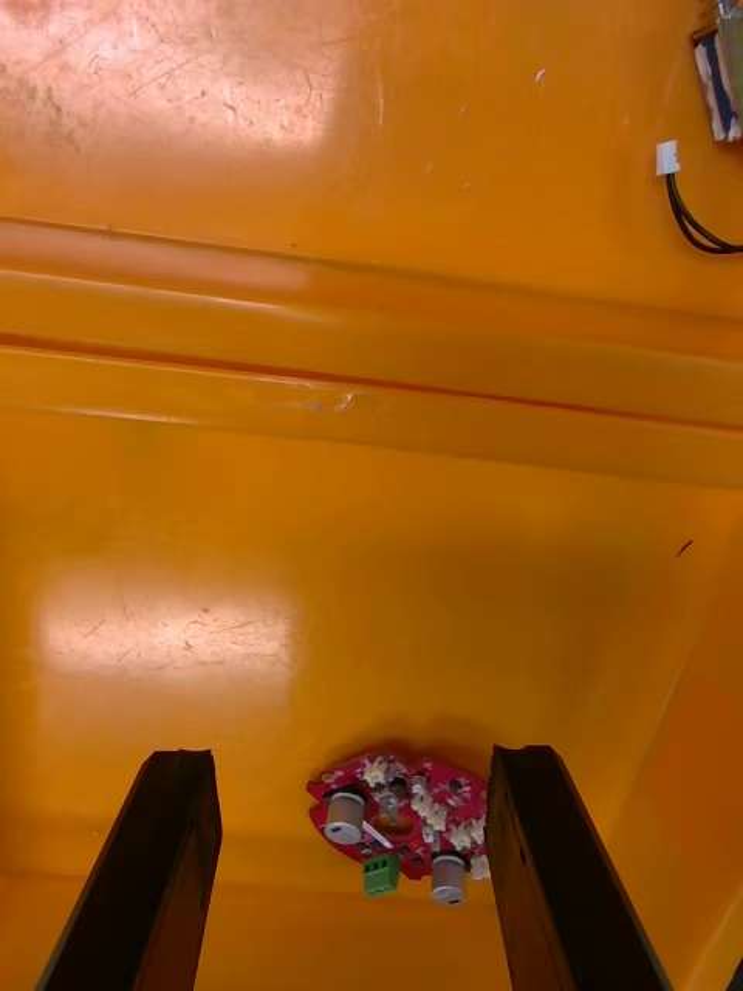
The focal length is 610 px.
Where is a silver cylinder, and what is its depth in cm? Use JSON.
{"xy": [344, 821], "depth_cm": 25.8}
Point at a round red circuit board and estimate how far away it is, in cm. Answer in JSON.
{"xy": [417, 813], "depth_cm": 26.9}
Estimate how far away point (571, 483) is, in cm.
21.9
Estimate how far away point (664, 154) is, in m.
0.169
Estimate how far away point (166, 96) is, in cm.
17.2
